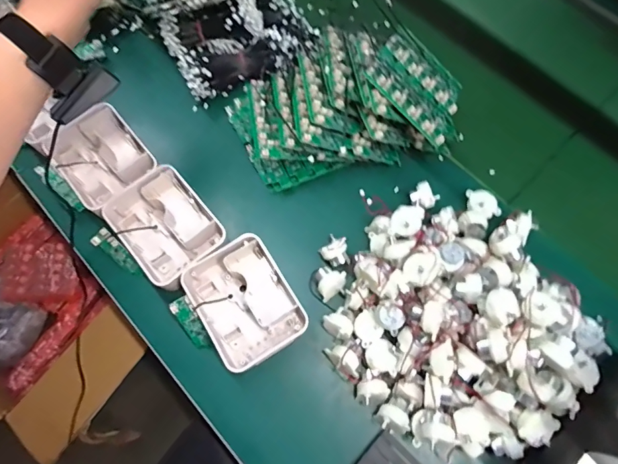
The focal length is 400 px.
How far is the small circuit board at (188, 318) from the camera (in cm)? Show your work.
Edge pixels: (175, 299), (206, 348)
Real span: about 6.4 cm
Apparent span = sqrt((206 - 175)^2 + (348 - 299)^2) = 58 px
Distance from the camera = focal length * real span / apparent span = 400 * 6.4 / 58 = 44.1 cm
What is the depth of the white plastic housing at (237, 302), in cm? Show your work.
Edge pixels: (211, 254), (274, 354)
Real span: about 13.3 cm
Apparent span = sqrt((274 - 211)^2 + (354 - 254)^2) = 118 px
Distance from the camera = focal length * real span / apparent span = 400 * 13.3 / 118 = 45.1 cm
